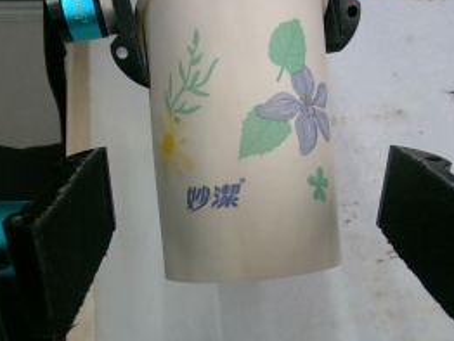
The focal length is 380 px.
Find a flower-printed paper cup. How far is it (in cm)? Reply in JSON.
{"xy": [233, 33], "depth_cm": 8.6}
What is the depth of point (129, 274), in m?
0.20
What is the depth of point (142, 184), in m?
0.22
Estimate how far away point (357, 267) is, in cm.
20.4
